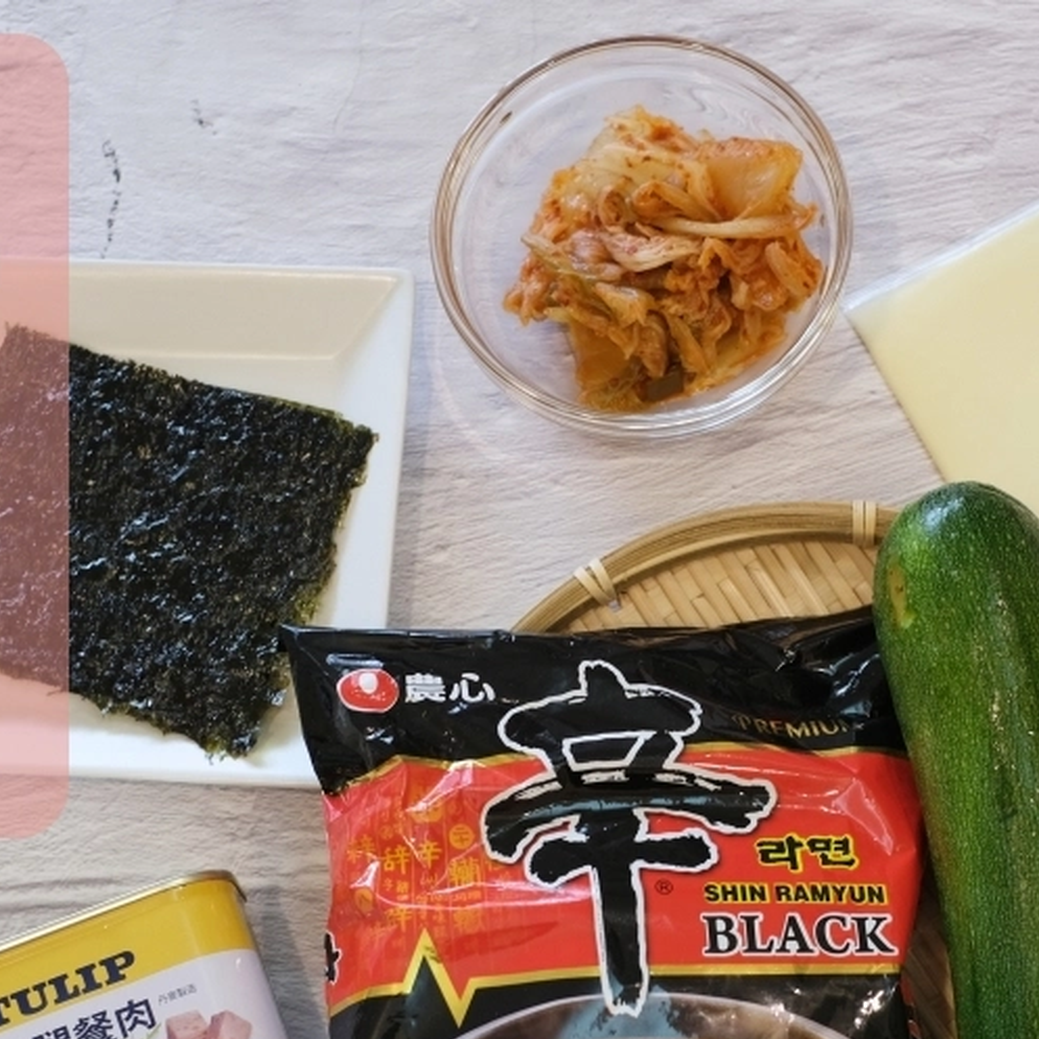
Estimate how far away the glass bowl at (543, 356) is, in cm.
80.6
